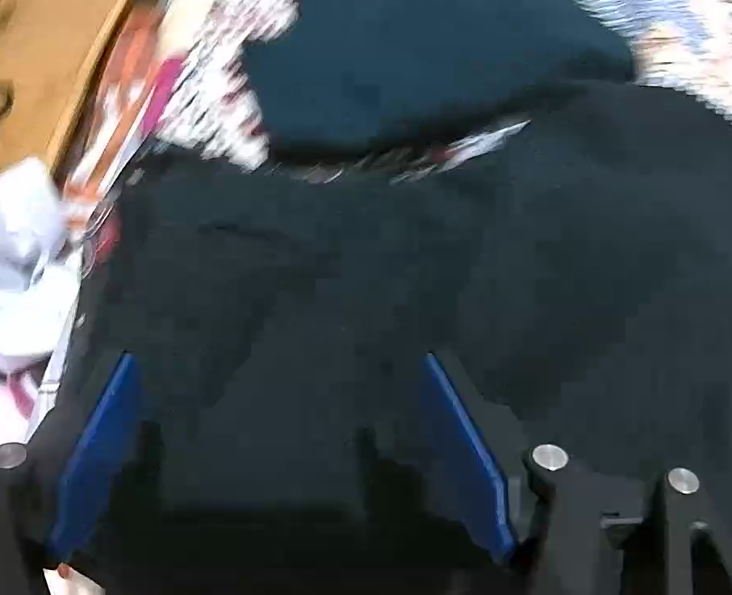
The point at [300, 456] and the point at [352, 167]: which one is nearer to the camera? the point at [300, 456]
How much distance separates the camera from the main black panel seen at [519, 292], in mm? 181 mm
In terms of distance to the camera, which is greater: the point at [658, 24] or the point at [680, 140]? the point at [658, 24]
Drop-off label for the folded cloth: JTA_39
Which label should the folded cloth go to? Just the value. JTA_39
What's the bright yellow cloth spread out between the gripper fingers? The cloth between the fingers is black, not yellow.
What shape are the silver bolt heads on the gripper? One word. Round
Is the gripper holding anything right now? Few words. No, nothing between the fingers
